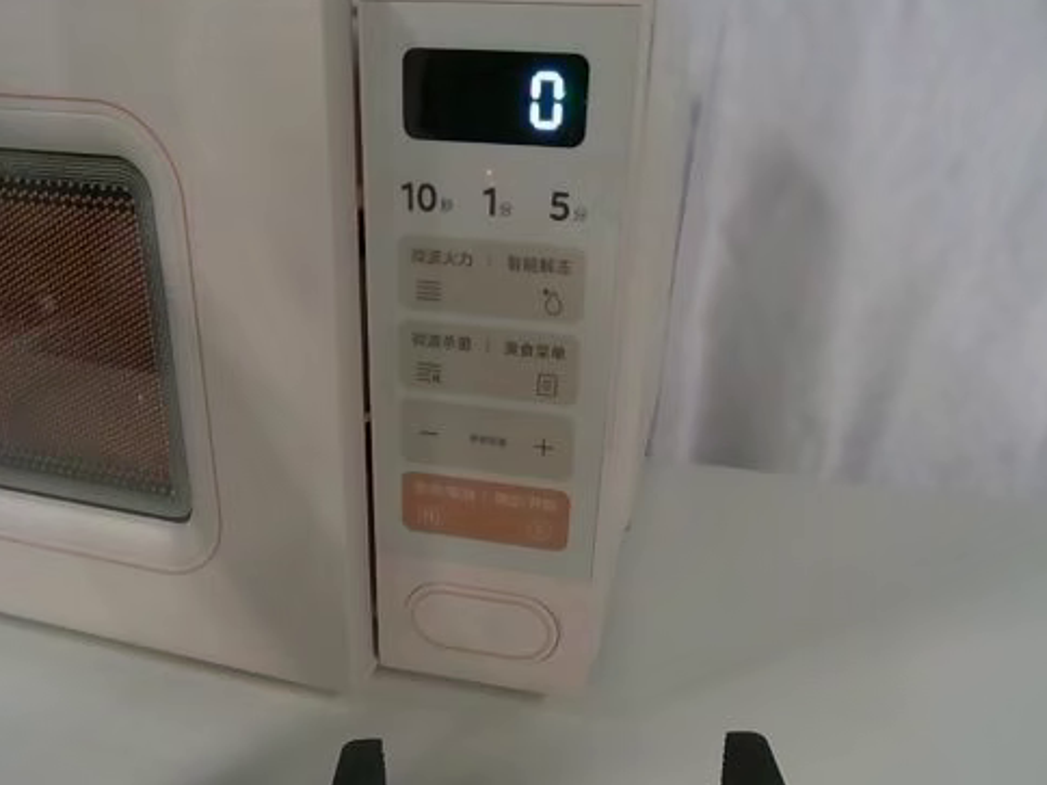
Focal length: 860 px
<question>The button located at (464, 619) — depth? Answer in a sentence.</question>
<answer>The button located at (464, 619) lies at roughly 31.6 cm from the camera.</answer>
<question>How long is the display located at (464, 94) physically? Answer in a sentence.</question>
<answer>Based on the photo, the length of the display located at (464, 94) is estimated at 5.2 cm.</answer>
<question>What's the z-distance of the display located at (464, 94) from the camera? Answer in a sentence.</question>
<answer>The display located at (464, 94) is at a depth of 23.8 cm.</answer>
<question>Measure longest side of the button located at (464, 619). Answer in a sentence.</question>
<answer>Lengthwise, the button located at (464, 619) comes in at around 5.6 cm.</answer>
